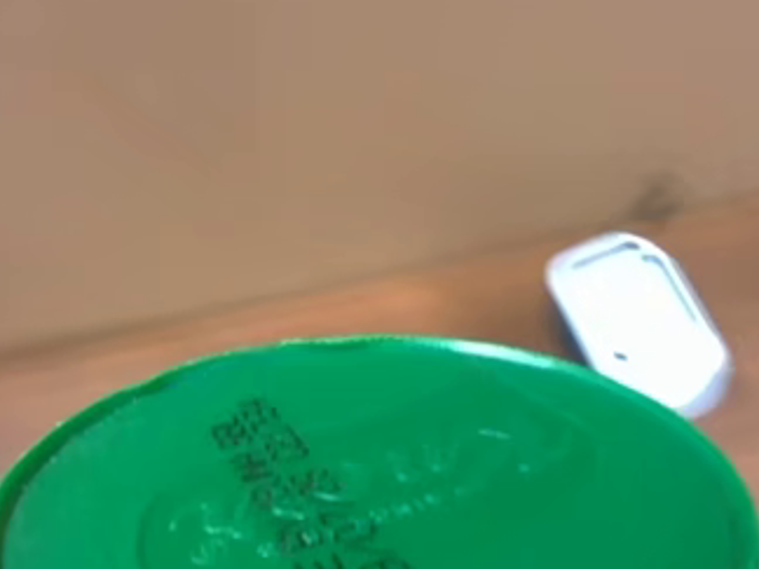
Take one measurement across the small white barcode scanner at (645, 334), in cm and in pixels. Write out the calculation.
Real size ≈ 15.5 cm
Edges: (590, 243), (695, 417)
Size in pixels = √((695 - 590)² + (417 - 243)²) = 203 px
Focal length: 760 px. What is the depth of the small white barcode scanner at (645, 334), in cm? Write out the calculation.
Depth = focal length × real size / size in pixels = 760 × 15.5 / 203 = 58.0 cm
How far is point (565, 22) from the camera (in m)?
0.513
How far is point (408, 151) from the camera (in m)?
0.576
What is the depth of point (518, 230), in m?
0.678
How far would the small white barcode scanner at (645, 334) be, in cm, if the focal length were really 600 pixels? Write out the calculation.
Depth = focal length × real size / size in pixels = 600 × 15.5 / 203 = 45.8 cm
